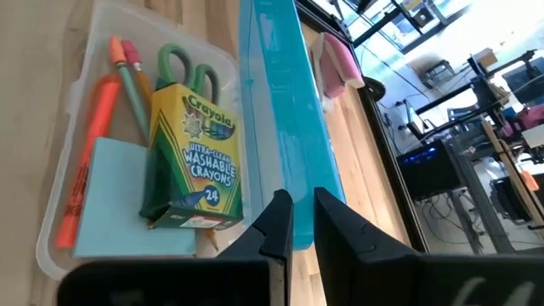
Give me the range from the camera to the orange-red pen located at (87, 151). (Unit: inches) 7.8 inches
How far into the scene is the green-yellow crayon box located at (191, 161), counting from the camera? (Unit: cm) 19.7 centimetres
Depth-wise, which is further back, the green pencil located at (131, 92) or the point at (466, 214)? the point at (466, 214)
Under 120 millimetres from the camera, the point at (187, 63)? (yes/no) no
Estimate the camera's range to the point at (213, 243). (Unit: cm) 23.5 centimetres
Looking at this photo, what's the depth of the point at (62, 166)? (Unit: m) 0.187 metres
